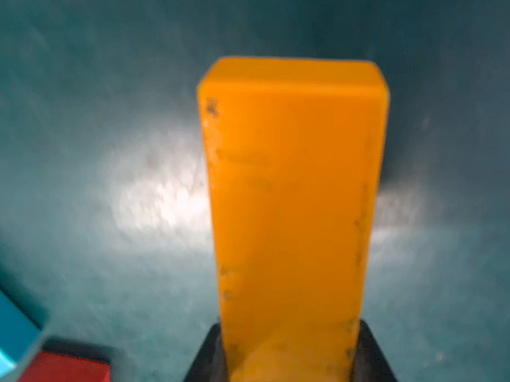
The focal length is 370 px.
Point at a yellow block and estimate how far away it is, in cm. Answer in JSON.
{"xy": [293, 118], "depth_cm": 6.1}
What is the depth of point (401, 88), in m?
0.108
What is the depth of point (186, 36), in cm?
10.6
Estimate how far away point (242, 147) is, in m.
0.063
